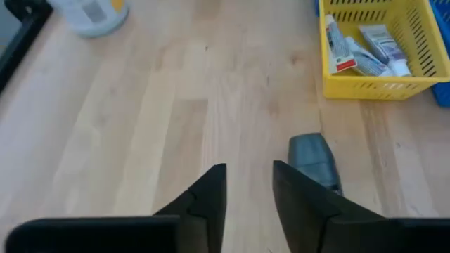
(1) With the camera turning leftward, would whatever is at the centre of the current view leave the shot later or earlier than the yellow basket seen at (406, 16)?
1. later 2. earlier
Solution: 1
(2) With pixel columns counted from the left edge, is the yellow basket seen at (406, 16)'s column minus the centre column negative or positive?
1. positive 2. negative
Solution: 1
